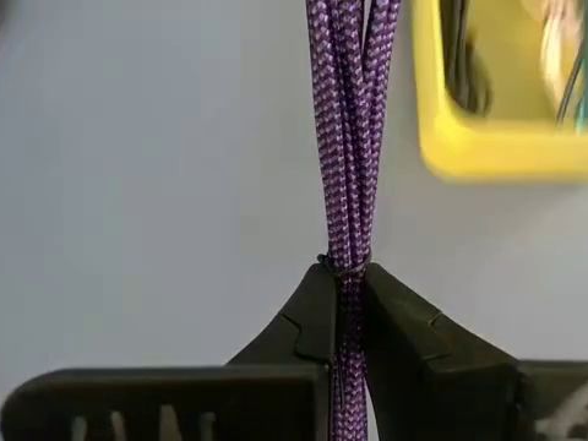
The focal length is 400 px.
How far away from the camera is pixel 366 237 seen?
0.296 ft

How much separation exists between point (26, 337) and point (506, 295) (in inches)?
8.97

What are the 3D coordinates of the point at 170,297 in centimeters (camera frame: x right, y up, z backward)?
(-5.8, -3.6, -19.4)

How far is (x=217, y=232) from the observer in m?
0.200

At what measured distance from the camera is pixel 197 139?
0.212m

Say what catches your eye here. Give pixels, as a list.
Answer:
- purple strands (346, 123)
- bin (515, 147)

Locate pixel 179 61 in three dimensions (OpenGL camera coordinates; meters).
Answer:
(-0.064, 0.089, -0.225)

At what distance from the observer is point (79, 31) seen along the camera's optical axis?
23.6 cm

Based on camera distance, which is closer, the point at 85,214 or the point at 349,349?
the point at 349,349

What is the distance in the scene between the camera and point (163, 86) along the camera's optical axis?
8.73 inches

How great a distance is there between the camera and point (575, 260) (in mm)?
180

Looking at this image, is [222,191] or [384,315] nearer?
[384,315]

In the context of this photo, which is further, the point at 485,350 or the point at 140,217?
the point at 140,217

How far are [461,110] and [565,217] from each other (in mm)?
73

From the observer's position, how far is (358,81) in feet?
0.277

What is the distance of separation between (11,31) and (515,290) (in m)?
0.310

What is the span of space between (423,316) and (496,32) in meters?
0.199

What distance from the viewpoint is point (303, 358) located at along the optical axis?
6.0 centimetres
